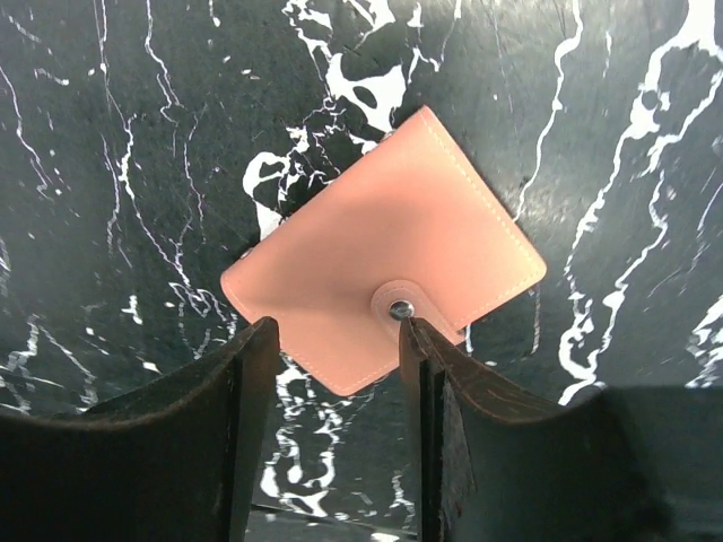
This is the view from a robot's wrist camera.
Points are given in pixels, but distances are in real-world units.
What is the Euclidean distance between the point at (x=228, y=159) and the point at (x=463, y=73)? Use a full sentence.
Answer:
The real-world distance between the point at (x=228, y=159) and the point at (x=463, y=73) is approximately 92 mm.
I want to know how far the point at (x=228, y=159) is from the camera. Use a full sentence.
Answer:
Measured from the camera, the point at (x=228, y=159) is 171 mm away.
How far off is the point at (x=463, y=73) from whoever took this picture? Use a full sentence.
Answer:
The scene depth at the point at (x=463, y=73) is 148 mm.
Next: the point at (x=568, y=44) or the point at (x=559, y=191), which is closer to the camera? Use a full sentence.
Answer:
Between the point at (x=568, y=44) and the point at (x=559, y=191), the one that comes first in depth is the point at (x=568, y=44).
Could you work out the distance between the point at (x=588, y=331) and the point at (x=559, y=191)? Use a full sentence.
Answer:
The real-world distance between the point at (x=588, y=331) and the point at (x=559, y=191) is approximately 65 mm.
